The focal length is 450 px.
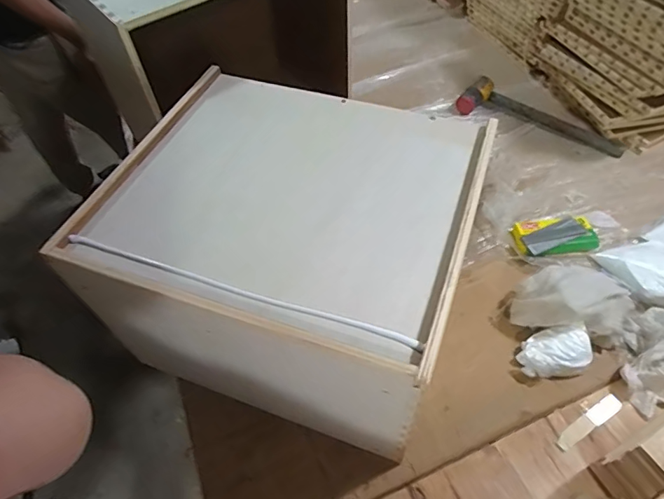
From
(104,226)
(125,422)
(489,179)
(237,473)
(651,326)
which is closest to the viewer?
(104,226)

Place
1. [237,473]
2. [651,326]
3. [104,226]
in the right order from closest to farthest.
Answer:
[104,226]
[237,473]
[651,326]

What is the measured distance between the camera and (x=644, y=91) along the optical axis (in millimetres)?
785

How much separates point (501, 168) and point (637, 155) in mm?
275

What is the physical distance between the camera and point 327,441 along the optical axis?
1.878 ft

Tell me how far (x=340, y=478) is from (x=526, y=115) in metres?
0.78

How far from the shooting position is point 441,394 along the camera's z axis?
614 mm

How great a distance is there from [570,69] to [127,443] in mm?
1420

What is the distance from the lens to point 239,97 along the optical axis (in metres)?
0.58

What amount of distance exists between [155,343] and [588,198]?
758mm

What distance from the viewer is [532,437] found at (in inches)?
22.68

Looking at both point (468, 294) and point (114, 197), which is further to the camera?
point (468, 294)

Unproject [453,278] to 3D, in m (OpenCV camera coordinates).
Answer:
(0.109, 0.026, 0.406)

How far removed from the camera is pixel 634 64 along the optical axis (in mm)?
800

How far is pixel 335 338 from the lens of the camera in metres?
0.38

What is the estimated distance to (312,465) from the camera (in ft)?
1.84

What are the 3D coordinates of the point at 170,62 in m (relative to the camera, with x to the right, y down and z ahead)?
(-0.255, -0.296, 0.716)

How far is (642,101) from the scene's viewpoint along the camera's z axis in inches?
31.62

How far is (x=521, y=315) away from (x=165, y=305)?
0.49 metres

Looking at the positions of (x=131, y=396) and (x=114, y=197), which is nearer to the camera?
(x=114, y=197)

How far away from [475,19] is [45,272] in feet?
5.01

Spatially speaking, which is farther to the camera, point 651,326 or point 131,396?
point 131,396

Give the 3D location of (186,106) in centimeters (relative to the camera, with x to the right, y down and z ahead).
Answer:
(-18.6, -18.2, 58.0)
